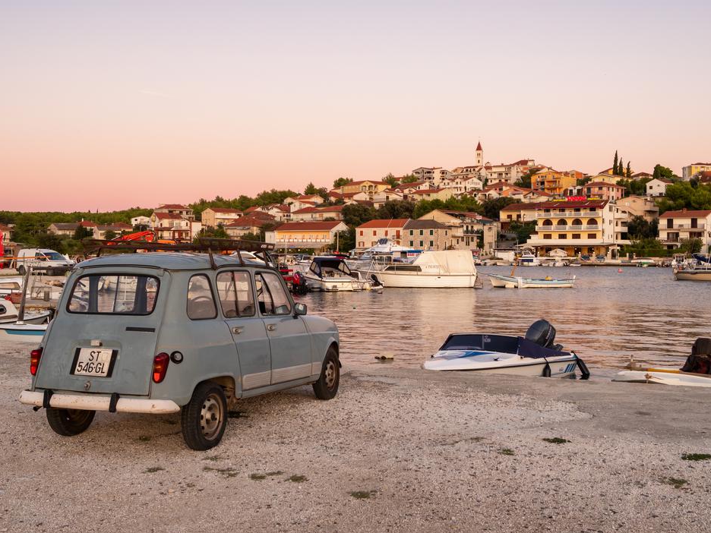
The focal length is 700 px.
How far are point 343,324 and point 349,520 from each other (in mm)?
27401

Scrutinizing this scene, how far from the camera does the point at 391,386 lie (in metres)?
11.1

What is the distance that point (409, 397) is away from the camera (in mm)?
9985

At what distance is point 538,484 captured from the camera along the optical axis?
19.8 feet

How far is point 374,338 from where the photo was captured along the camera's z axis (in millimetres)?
26369

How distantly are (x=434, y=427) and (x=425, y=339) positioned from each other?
18344mm

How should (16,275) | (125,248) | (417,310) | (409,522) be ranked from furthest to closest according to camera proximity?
1. (16,275)
2. (417,310)
3. (125,248)
4. (409,522)

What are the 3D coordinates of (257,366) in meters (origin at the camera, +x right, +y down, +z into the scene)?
(-1.10, 1.11, 7.78)

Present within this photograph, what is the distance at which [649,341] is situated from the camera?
1038 inches

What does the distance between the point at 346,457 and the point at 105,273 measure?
307cm

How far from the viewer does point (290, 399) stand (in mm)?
9631

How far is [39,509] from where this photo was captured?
539 centimetres

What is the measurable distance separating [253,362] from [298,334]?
1147 mm

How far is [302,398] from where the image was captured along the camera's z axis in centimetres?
979

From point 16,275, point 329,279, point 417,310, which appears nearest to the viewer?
point 417,310

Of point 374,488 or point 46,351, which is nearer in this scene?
point 374,488

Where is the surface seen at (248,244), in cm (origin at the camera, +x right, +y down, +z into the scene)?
(-129, -27, 841)

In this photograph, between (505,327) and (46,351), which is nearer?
(46,351)

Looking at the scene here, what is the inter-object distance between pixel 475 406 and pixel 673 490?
3.65 m

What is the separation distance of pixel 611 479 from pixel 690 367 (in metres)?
9.59

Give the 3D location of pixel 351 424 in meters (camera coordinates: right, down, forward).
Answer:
(-0.05, 1.86, 8.25)

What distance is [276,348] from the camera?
26.9 feet

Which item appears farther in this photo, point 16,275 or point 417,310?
point 16,275
